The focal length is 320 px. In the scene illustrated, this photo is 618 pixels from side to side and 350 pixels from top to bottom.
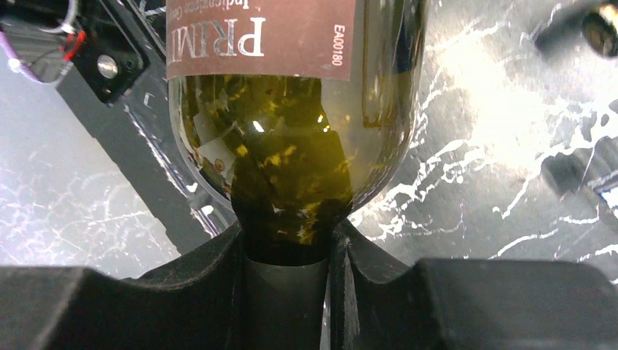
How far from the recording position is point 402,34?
0.232 feet

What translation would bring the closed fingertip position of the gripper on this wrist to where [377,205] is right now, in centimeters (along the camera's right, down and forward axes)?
(6.5, 0.5, 11.5)

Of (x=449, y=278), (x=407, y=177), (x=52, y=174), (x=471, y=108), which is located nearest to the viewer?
(x=449, y=278)

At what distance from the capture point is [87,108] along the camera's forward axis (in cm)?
32.2

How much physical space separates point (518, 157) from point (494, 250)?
75mm

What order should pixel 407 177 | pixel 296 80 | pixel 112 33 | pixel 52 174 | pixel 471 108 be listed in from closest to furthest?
1. pixel 296 80
2. pixel 471 108
3. pixel 407 177
4. pixel 112 33
5. pixel 52 174

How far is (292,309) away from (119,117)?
30.1 centimetres

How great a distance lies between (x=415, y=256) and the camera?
0.267 metres

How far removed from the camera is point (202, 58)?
7.1 cm

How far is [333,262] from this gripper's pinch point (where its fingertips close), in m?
0.049

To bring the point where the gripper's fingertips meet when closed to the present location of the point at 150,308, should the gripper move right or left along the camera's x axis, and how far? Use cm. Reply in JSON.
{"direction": "left", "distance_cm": 1.6}

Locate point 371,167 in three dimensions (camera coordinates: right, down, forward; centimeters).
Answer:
(1.6, -0.3, 8.0)

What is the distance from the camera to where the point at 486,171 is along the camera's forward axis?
23.4 centimetres

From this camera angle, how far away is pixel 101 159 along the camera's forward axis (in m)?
0.336

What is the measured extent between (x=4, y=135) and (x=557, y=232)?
1.870 feet

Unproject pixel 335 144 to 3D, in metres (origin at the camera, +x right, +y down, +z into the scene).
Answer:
(0.006, -0.008, 0.073)

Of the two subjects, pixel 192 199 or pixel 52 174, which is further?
pixel 52 174

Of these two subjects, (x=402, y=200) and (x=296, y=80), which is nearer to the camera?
(x=296, y=80)

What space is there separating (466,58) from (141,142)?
0.297m

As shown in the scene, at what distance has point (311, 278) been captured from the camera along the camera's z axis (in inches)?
3.95

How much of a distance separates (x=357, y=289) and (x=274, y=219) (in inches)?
1.37

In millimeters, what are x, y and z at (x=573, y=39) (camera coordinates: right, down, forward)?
(167, -88, 199)

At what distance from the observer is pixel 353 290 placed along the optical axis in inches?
2.68

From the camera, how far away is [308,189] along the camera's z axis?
80 mm

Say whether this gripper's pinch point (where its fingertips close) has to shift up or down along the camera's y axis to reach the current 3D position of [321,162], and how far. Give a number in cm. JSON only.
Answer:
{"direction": "up", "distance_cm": 2.1}

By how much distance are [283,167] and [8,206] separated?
0.509 metres

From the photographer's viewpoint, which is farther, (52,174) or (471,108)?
(52,174)
